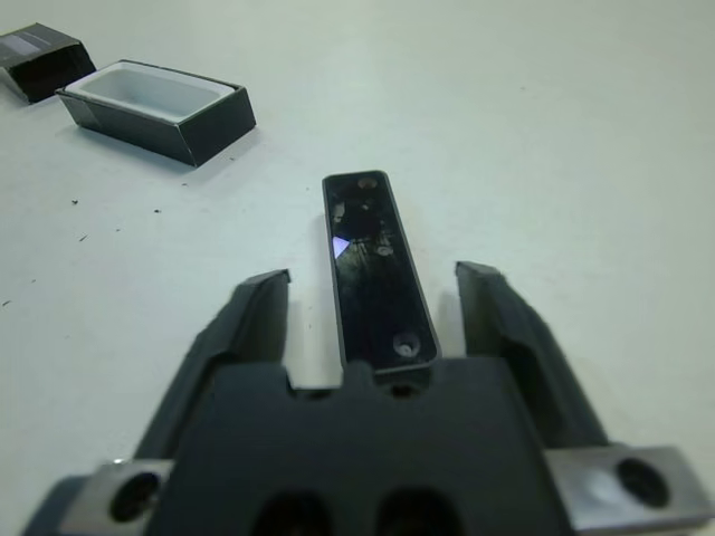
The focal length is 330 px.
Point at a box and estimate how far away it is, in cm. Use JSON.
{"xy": [146, 122], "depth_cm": 16.4}
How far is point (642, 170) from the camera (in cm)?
16.2
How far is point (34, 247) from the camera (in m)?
0.138
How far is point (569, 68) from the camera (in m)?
0.236
